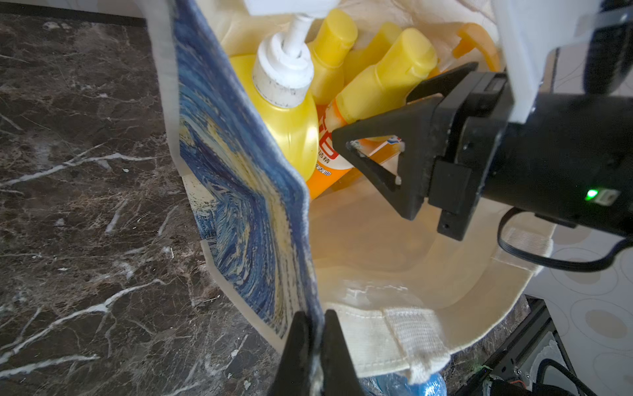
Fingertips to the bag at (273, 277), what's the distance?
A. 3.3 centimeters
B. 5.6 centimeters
A. 3.3 centimeters
